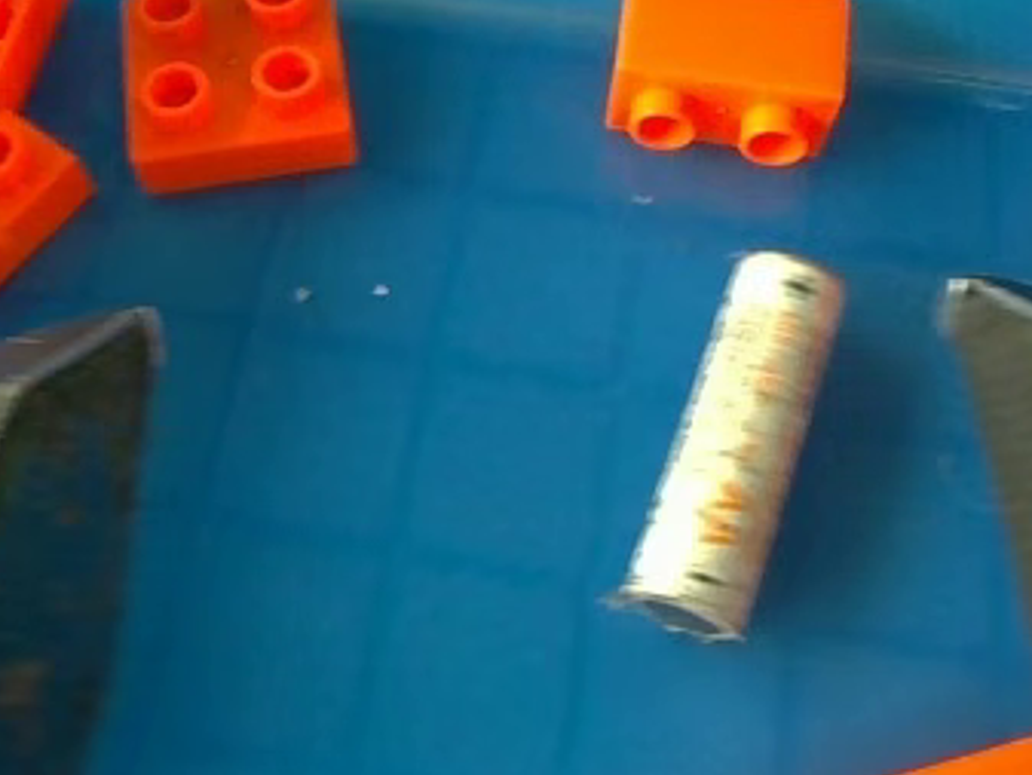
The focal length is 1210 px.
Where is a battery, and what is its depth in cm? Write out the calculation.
Location: (730, 470)
Opposite edges: (674, 629), (805, 266)
Size in pixels = √((805 - 674)² + (629 - 266)²) = 386 px
True size ≈ 5.0 cm
Depth = focal length · true size / size in pixels = 1210 · 5.0 / 386 = 15.7 cm
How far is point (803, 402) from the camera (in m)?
0.152
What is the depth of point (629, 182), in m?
0.175
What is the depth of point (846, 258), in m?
0.168
